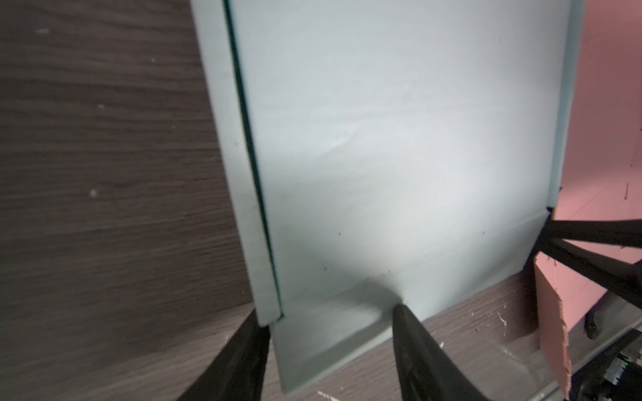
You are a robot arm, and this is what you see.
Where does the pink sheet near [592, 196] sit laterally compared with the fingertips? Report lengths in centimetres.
right 27
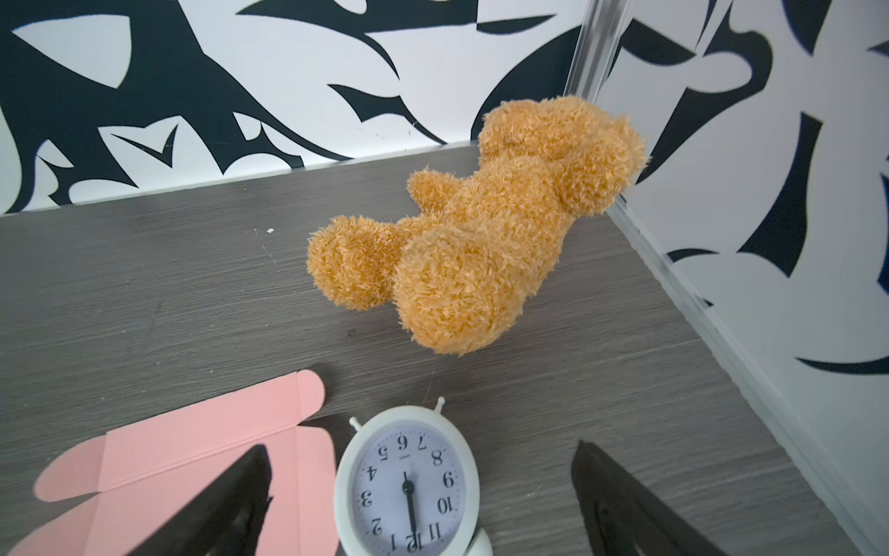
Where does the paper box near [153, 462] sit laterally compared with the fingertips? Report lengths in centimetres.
left 20
